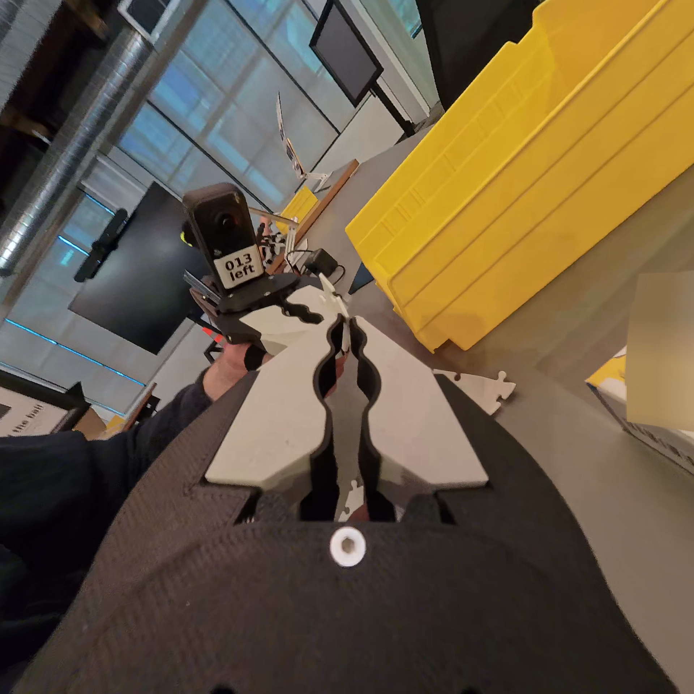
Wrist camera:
what is distance of the spot at pixel x=76, y=176 to the camera
Answer in m.
3.38
Now find how far the spot at pixel x=586, y=50 is from the spot at pixel x=551, y=506. Answer in m.
0.41
For this image, is the spot at pixel x=227, y=63 less than 6 m away from the camera?
Yes
